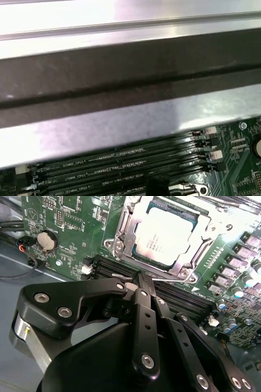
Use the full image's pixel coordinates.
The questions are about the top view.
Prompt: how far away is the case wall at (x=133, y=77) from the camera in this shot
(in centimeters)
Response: 4.1 cm or so.

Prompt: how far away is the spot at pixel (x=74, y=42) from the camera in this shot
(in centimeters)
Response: 21.6 cm or so.

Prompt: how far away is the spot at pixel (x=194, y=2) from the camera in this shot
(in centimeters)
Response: 23.9 cm or so.

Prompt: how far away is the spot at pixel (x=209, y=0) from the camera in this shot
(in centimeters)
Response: 24.2 cm or so.

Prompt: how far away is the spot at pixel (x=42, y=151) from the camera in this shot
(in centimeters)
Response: 3.8 cm or so.

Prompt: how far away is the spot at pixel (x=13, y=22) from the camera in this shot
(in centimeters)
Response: 21.5 cm or so.

